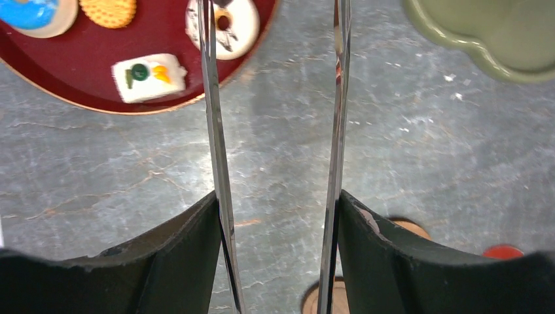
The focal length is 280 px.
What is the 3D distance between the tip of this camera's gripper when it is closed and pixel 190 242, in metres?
0.065

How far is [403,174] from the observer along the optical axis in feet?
1.128

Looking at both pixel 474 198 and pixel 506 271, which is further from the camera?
pixel 474 198

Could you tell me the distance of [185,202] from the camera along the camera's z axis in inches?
12.91

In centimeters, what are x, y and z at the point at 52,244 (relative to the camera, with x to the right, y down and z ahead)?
(-26.7, 10.1, 32.6)

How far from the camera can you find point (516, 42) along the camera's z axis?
0.313 metres

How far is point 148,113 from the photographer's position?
27.6 cm

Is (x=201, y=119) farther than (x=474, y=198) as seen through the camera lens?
No

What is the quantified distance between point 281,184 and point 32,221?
285 millimetres

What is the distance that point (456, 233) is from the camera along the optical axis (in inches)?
14.52

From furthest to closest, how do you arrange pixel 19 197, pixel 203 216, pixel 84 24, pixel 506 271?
pixel 19 197 > pixel 84 24 > pixel 203 216 > pixel 506 271

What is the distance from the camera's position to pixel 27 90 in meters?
0.287

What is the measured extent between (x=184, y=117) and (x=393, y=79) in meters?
0.236

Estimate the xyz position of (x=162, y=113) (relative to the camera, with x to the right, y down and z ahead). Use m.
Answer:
(-0.128, -0.048, 0.304)

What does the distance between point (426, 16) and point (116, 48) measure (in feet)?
1.053

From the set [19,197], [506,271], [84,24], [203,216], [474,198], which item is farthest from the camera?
[474,198]

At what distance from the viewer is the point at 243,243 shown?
1.133ft

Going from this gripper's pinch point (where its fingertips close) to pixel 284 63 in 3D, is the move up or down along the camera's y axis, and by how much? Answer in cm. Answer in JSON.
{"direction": "up", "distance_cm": 12.0}

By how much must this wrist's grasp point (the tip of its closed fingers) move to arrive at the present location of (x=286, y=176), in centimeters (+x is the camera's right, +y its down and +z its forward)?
(0.8, 0.3, 18.2)

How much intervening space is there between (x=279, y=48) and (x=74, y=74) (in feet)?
0.694

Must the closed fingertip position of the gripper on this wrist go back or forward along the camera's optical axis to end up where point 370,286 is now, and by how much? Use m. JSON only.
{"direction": "back", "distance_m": 0.062}

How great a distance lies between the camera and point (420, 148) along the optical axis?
0.338 meters

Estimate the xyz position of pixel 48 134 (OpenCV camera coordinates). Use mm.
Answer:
(-248, -25, 298)

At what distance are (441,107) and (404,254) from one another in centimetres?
31.8

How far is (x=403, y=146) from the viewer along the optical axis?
336mm

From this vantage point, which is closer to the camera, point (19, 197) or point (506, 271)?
point (506, 271)

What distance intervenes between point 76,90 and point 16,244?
0.197m
